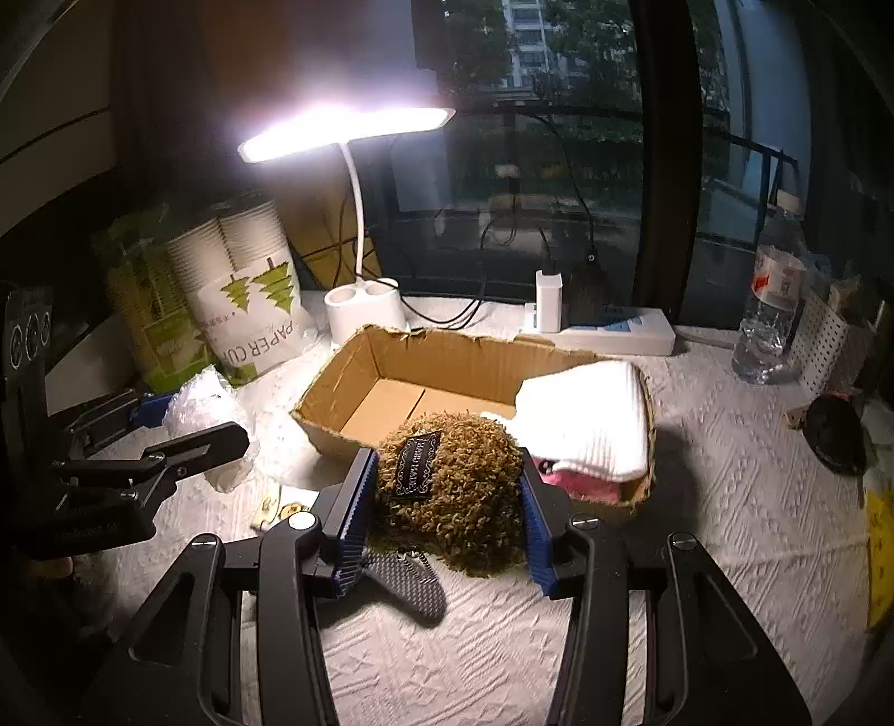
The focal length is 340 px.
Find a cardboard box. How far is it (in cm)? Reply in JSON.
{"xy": [383, 379], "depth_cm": 36.4}
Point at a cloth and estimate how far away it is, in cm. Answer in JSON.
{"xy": [733, 427], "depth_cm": 24.7}
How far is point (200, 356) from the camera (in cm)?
38.0
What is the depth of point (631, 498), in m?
0.170
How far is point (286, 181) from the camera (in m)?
0.413
